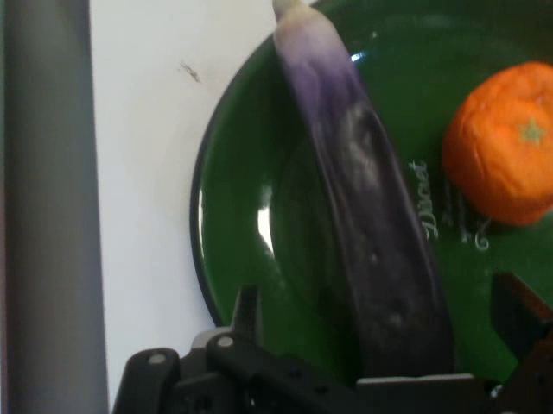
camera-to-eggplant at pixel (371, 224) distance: 21.5 cm.
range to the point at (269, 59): 25.3 cm.
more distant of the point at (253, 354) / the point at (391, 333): The point at (391, 333).
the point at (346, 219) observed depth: 21.7 cm.
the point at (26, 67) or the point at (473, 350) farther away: The point at (26, 67).
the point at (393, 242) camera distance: 21.2 cm.
